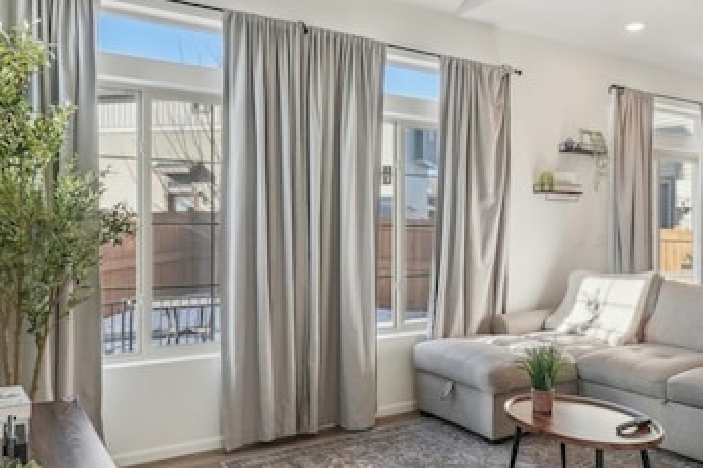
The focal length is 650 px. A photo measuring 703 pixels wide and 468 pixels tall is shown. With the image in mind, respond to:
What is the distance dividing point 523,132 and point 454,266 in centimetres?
136

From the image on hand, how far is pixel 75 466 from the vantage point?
2.11 meters

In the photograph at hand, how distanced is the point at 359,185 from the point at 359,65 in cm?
81

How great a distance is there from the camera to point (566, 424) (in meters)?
2.99

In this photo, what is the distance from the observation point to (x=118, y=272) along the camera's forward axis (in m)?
4.06

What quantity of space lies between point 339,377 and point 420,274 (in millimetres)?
1057

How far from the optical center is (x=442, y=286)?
478cm

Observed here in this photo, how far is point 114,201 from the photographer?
4035 mm

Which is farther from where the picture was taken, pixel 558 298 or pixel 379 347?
pixel 558 298

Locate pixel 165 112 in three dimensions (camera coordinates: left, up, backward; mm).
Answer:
(1101, 736, -4129)

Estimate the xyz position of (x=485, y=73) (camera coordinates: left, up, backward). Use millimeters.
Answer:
(-1042, 1237, -4946)

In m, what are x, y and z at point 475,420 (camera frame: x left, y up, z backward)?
(-0.79, -1.18, -4.09)

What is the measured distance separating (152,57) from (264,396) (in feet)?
6.98

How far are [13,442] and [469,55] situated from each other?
4.03 m

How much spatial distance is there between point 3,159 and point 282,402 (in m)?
2.14

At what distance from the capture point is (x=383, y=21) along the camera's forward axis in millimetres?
4653

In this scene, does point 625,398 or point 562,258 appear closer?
point 625,398

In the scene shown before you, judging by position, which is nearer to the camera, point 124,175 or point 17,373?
point 17,373

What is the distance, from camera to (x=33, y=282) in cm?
294

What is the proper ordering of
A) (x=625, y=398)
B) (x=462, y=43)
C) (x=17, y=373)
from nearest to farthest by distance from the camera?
(x=17, y=373) → (x=625, y=398) → (x=462, y=43)

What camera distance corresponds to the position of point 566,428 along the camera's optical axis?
9.61 feet

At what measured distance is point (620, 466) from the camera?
3.50m

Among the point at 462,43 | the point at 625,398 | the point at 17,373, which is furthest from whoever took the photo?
the point at 462,43
